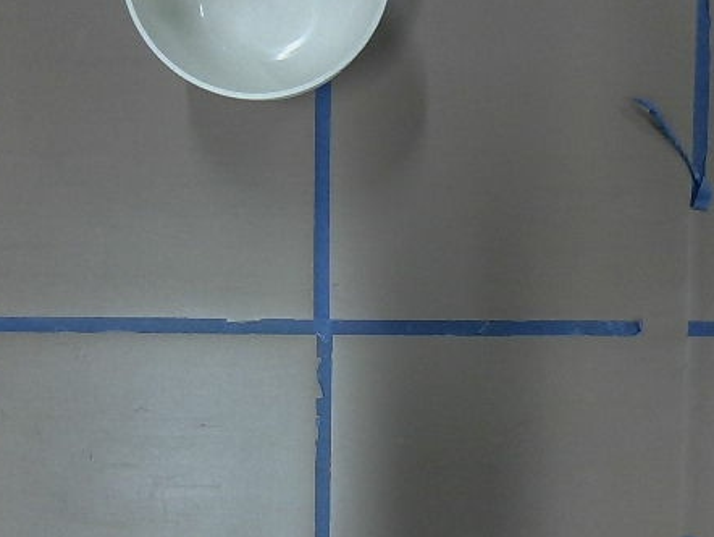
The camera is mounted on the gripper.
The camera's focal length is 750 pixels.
Input: How far off is point (629, 322) from whoever took this picture?
Output: Depth: 48.1 centimetres.
Input: Give the depth of point (212, 165) relative to the camera.
Output: It's 48.7 centimetres away.
Input: Less than 20 centimetres between the lens and point (78, 169)? Yes or no?
Output: No.
Input: How far does the camera sit from point (551, 159)?
Output: 48.3 centimetres from the camera.
Input: Range to point (20, 335)?
Output: Close to 48.8 centimetres.
Input: Please give distance of point (20, 335) from point (475, 219).
Output: Somewhere around 30.4 centimetres.
